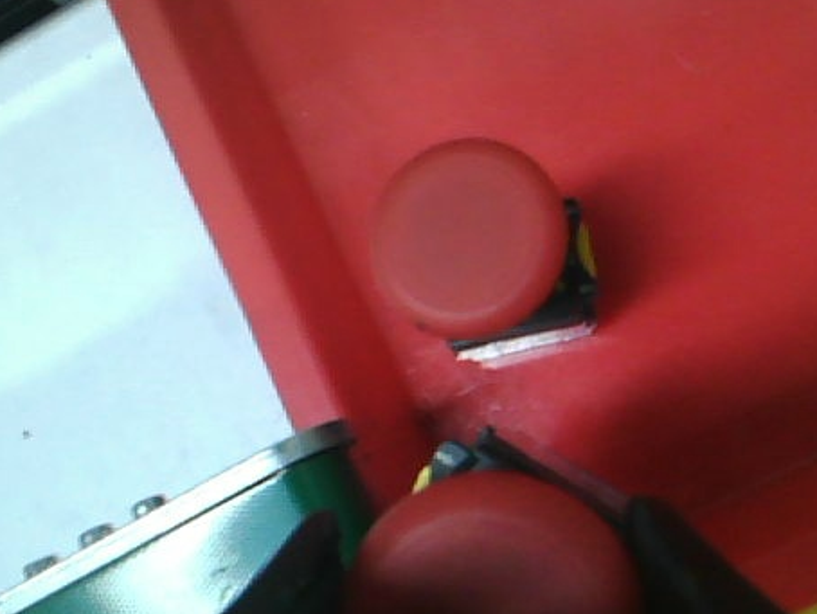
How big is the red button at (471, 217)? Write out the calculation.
Actual size ≈ 3.5 cm
Edges: (471, 139), (471, 337)
Size in pixels = 337 - 139 = 198 px
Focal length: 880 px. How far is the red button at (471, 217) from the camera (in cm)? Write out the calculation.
Depth = focal length × actual size / size in pixels = 880 × 3.5 / 198 = 15.6 cm
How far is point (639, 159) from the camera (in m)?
0.22
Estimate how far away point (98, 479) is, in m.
0.25
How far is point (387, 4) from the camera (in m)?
0.24
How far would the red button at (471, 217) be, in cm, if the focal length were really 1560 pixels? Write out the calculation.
Depth = focal length × actual size / size in pixels = 1560 × 3.5 / 198 = 27.6 cm
